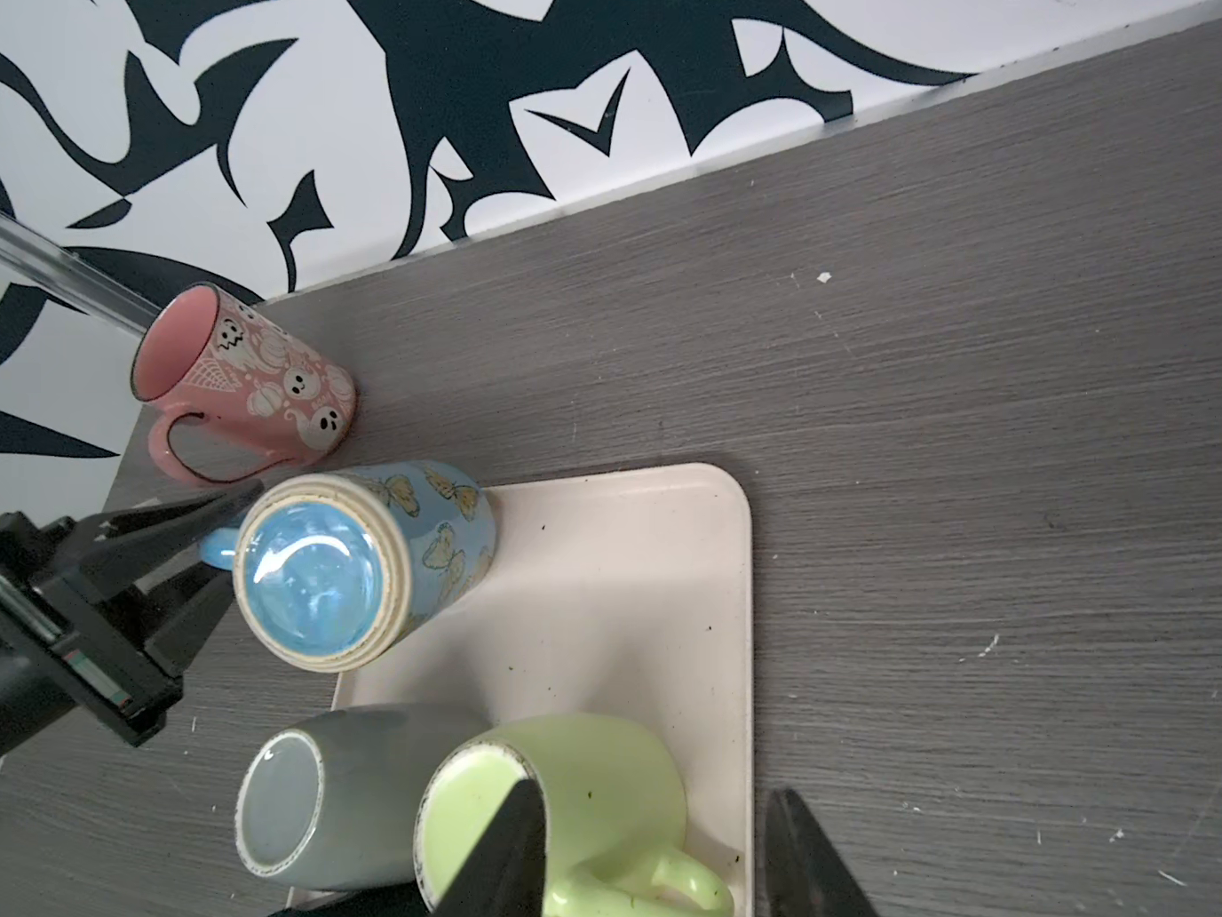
The distance between the camera and the dark wood-grain table seen at x=1039, y=491 comes out to 27.3 cm.
Edge to edge, the pale blue butterfly-printed ceramic mug seen at x=321, y=565 spans 8.2 cm.
Out of the pale blue butterfly-printed ceramic mug seen at x=321, y=565 and the pink ghost-patterned ceramic mug seen at x=246, y=379, the one further from the camera is the pink ghost-patterned ceramic mug.
The distance from the camera to the lime-green ceramic mug seen at x=607, y=796 is 23.1 cm.
The grey ceramic mug seen at x=340, y=796 has a depth from the camera of 25.1 cm.
